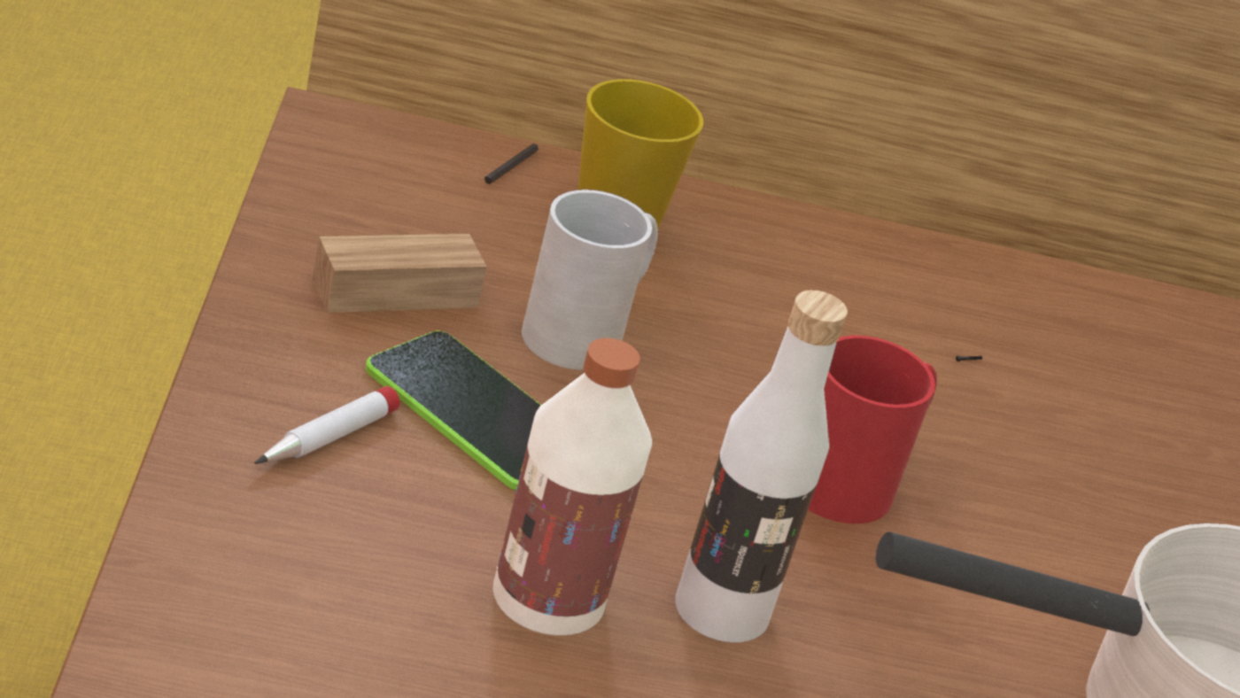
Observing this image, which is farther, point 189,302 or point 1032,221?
point 189,302

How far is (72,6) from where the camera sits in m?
3.393

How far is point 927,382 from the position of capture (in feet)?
4.903

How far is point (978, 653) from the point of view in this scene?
143.1 cm

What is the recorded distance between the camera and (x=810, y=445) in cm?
131.2

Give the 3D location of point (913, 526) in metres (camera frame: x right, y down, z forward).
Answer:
(0.196, 0.118, 1.523)

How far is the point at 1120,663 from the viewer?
1.370 meters

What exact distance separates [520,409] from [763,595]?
9.35 inches

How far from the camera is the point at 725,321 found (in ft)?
5.494

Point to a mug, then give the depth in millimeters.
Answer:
(870, 426), 1463 millimeters

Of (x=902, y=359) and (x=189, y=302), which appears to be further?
(x=189, y=302)

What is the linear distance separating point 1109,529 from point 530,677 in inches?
18.21

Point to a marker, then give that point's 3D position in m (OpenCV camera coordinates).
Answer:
(334, 425), at (-0.181, 0.049, 1.450)

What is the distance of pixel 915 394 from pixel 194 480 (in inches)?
18.60

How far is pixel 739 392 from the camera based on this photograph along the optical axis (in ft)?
5.263

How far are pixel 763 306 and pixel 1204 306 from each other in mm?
392

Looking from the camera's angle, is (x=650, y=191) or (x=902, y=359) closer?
(x=902, y=359)

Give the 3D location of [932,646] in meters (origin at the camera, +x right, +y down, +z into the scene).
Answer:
(0.195, 0.186, 1.427)

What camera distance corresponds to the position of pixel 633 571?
55.98 inches
